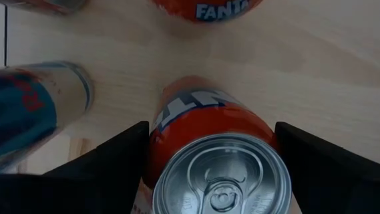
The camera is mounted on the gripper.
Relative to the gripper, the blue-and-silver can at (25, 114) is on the left.
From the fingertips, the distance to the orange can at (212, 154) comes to 3 cm.
